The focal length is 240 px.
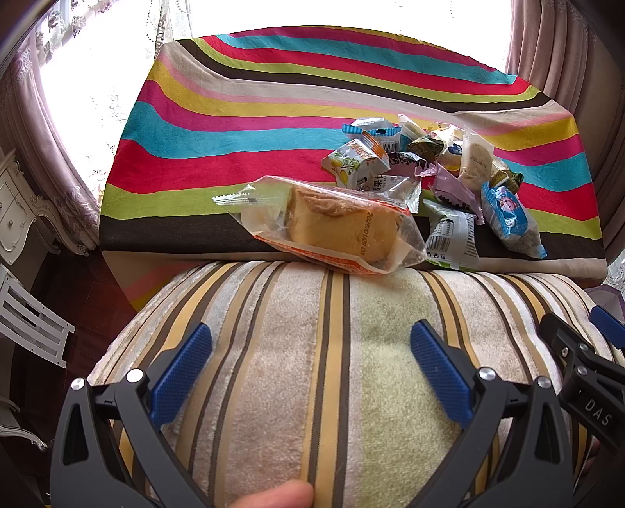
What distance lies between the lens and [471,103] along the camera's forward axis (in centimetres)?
38.4

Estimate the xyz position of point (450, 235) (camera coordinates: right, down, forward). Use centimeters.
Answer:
(11.0, -1.8, 16.8)

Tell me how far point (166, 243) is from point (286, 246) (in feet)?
0.415

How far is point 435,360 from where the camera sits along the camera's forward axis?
8.1cm

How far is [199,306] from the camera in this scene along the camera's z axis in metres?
0.129

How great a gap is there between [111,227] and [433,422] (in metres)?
0.327

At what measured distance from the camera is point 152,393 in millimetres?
58

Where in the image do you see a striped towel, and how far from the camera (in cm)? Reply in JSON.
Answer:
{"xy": [313, 371], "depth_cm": 9.0}

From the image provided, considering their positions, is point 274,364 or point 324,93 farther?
point 324,93

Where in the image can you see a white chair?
(31,321)

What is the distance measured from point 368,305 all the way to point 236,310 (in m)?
0.070

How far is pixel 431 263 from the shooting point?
17.6cm

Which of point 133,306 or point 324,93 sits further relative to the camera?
point 324,93

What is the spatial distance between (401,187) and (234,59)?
0.485 metres

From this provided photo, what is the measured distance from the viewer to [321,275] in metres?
0.147

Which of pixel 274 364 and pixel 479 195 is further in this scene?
pixel 479 195

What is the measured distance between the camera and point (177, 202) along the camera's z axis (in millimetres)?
226

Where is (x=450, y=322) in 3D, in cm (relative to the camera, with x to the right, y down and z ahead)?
(7.5, 3.5, 11.1)

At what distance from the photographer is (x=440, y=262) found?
6.78 inches

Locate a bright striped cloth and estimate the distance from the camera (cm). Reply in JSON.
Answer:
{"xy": [274, 129], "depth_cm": 30.8}
